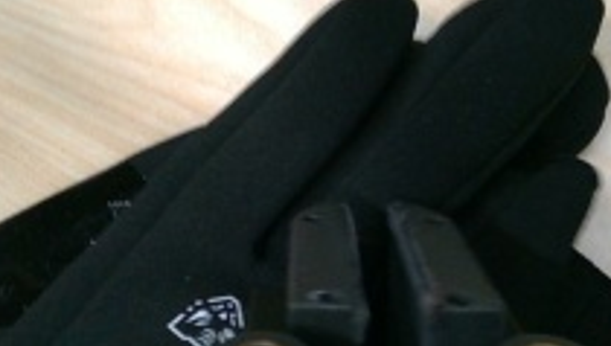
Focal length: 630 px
Q: What's the camera's distance to the spot at pixel (85, 15)?
A: 18.7 cm
Q: What's the camera's distance to the spot at pixel (513, 106)?
A: 10.7 cm
Q: What's the camera's distance to the spot at pixel (7, 45)?
A: 19.0 cm
Q: What's the camera's distance to the spot at pixel (240, 146)?
A: 11.2 cm
Q: What's the camera's distance to the spot at pixel (234, 341)?
A: 7.0 cm
Q: What's the camera's distance to the spot at pixel (269, 312)?
A: 8.4 cm
